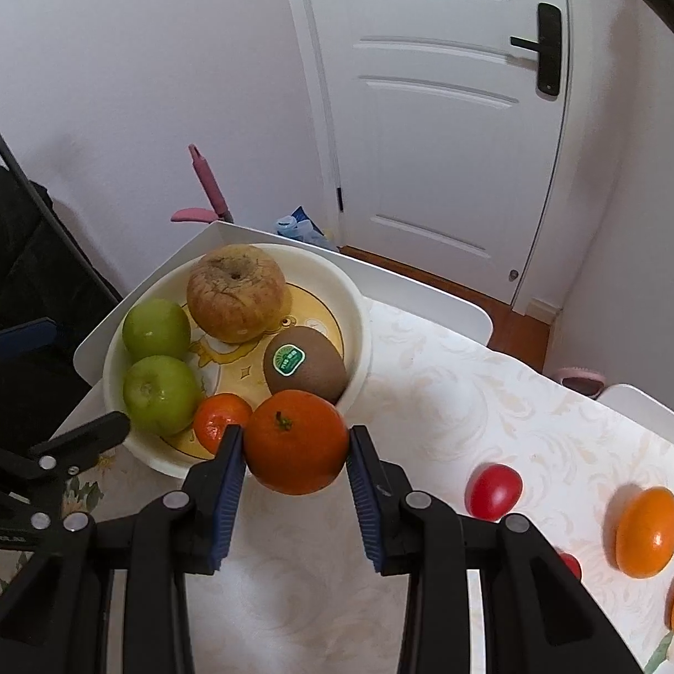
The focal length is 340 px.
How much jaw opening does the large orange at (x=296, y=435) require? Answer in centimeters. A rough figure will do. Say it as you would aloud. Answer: Three centimetres.
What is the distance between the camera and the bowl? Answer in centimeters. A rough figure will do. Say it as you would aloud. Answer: Twenty-six centimetres.
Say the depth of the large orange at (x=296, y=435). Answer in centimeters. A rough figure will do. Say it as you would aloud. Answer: Ten centimetres.
